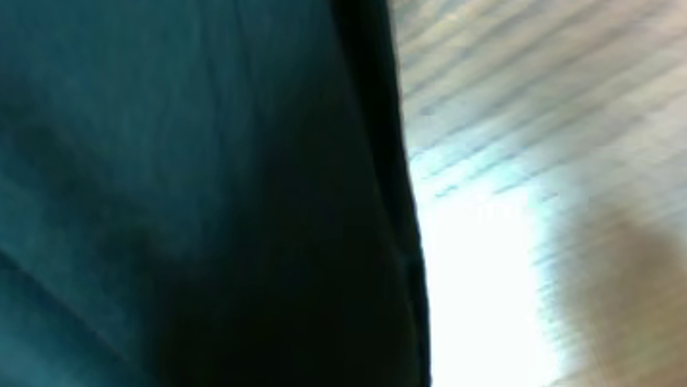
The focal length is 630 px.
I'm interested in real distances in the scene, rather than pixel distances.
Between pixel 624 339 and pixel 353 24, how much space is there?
0.543 feet

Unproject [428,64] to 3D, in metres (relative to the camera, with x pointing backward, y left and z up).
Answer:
(-0.219, -0.029, 0.044)

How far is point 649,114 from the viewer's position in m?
0.21

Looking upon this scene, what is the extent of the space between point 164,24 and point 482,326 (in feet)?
0.56

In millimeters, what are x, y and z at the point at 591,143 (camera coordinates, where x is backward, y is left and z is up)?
(-222, -87, 17)

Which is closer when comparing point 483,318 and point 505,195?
point 505,195

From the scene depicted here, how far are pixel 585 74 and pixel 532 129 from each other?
0.03m

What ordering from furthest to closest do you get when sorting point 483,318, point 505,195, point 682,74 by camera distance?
1. point 483,318
2. point 505,195
3. point 682,74

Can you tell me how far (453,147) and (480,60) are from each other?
0.104ft

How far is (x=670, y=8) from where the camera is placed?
20.2 centimetres

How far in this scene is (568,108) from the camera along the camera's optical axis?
219 millimetres

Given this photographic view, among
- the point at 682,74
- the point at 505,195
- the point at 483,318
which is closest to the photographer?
the point at 682,74

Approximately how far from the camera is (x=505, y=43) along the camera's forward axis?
0.700 ft

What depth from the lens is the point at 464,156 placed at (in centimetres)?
23.1

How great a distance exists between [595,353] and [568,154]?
0.293ft

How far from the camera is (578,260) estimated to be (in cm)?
24.1

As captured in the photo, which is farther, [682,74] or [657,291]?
[657,291]

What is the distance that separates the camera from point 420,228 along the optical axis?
0.24 metres

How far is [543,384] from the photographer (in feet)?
0.87

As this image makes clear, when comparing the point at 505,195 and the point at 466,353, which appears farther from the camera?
the point at 466,353

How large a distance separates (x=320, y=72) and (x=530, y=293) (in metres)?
0.12

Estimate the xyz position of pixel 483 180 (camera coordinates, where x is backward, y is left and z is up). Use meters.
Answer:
(-0.233, -0.052, 0.005)

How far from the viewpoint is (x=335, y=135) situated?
230 mm
